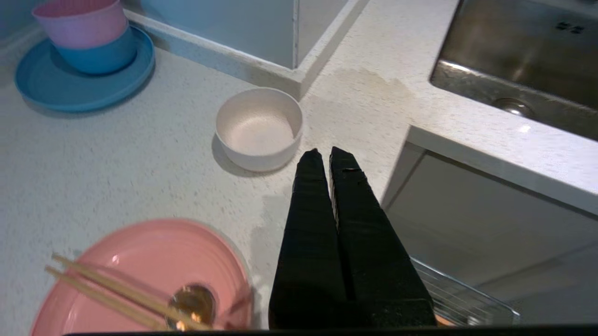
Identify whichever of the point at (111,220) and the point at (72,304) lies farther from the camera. The point at (111,220)
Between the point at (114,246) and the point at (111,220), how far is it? About 5.4 cm
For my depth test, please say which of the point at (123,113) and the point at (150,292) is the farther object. The point at (123,113)
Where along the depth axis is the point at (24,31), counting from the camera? About 49.8 cm
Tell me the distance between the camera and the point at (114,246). About 33.1 cm
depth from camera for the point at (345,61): About 54.1 cm
